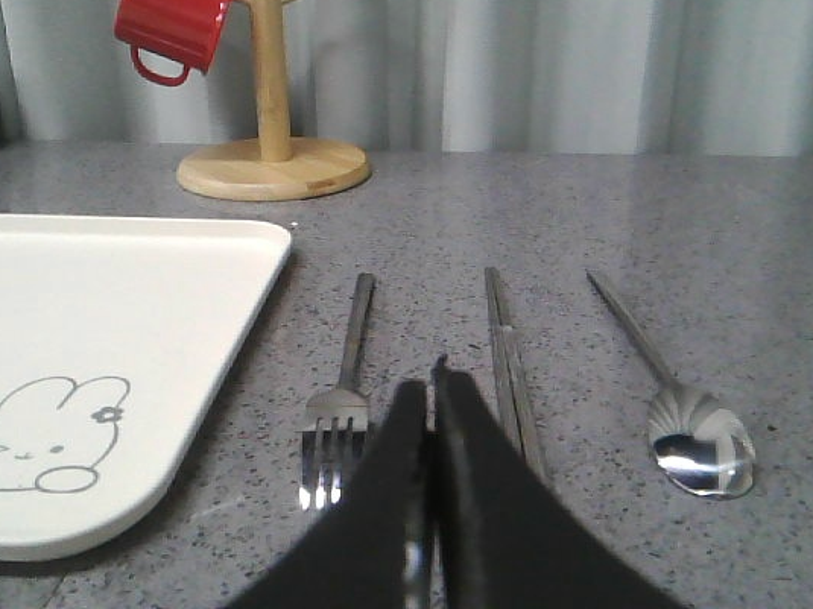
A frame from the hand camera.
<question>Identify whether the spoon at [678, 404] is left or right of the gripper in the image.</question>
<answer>right</answer>
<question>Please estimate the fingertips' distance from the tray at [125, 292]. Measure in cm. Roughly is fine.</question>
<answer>approx. 32 cm</answer>
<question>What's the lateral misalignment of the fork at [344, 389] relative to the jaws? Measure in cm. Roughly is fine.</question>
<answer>4 cm left</answer>
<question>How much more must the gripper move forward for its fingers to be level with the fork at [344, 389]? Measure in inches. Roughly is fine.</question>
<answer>approx. 6 in</answer>
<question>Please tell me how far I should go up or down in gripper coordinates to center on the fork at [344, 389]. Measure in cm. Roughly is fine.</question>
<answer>10 cm down</answer>
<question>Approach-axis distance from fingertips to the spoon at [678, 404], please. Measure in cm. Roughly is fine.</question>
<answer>approx. 16 cm</answer>
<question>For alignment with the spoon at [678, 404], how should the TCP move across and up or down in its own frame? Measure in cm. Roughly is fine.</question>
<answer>10 cm right, 10 cm down</answer>
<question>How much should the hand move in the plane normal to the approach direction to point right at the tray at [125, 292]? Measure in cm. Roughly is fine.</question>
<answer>16 cm left, 10 cm down</answer>
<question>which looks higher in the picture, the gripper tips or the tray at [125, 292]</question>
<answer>the tray at [125, 292]</answer>
